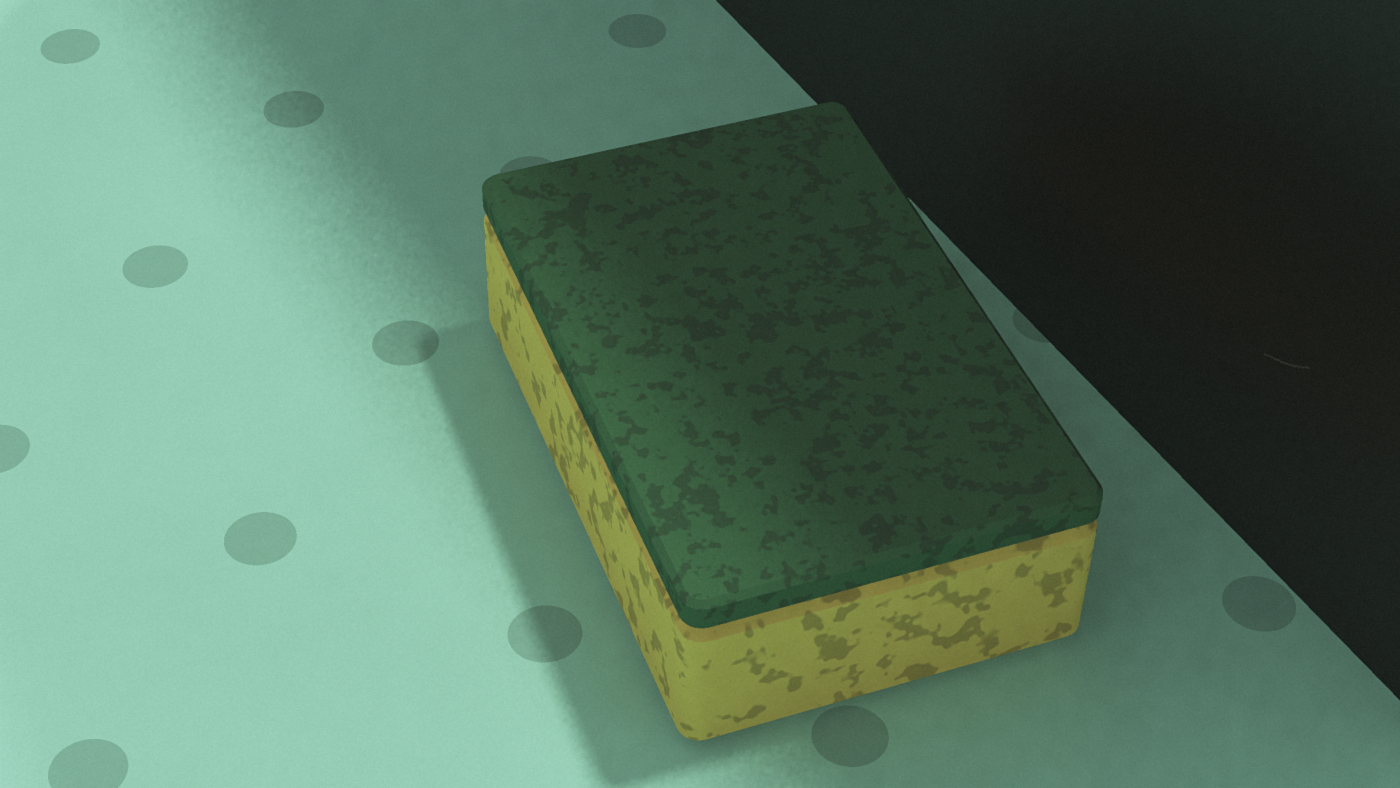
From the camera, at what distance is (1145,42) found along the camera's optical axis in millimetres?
378

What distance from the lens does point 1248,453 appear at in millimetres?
391

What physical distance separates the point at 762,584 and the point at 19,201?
183 millimetres

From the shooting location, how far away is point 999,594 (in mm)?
369

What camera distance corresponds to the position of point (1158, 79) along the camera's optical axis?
0.378 meters

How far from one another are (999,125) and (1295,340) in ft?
0.250

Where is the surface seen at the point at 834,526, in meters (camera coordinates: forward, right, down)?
(0.357, 0.019, 0.019)

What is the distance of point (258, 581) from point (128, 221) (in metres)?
0.094

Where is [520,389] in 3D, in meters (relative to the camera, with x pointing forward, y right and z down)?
(0.423, -0.031, -0.001)

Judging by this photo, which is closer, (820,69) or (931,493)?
(931,493)

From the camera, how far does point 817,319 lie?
389 millimetres

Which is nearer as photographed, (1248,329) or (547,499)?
(1248,329)

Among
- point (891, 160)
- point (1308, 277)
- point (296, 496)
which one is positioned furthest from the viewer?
point (891, 160)

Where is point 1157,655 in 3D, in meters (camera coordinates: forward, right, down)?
(0.383, 0.071, 0.040)

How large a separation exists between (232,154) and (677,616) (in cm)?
16.1

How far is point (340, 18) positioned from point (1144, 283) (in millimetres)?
184

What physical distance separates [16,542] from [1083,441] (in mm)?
175

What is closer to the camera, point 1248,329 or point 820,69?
point 1248,329

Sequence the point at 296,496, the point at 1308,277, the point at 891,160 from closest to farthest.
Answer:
the point at 1308,277
the point at 296,496
the point at 891,160

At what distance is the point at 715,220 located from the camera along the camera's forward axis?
1.331 feet

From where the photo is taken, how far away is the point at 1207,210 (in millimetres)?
378

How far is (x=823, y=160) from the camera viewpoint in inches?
16.43

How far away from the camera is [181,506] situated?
1.319ft
